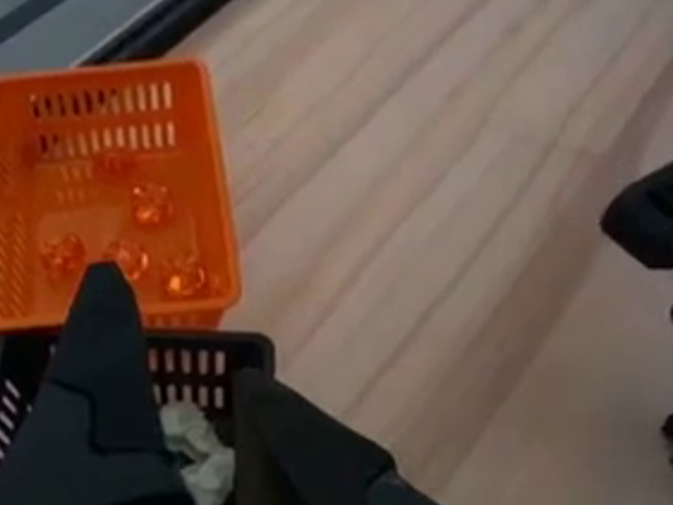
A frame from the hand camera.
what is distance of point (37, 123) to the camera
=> About 397 mm.
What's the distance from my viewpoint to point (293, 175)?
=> Approximately 437 mm.
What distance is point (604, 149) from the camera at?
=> I'd say 472 mm.
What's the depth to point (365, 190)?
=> I'd say 436 mm.
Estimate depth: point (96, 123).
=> Looks like 408 mm.
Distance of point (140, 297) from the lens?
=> About 377 mm.
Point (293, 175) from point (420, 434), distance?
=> 161 mm
